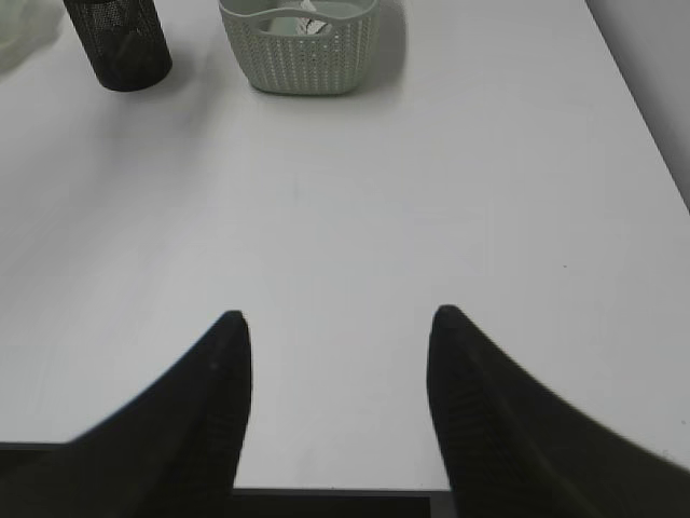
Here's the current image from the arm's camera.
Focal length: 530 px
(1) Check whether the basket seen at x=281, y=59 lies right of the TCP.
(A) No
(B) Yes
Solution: (A)
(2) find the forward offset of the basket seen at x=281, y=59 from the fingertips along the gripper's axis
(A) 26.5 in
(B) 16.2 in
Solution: (B)
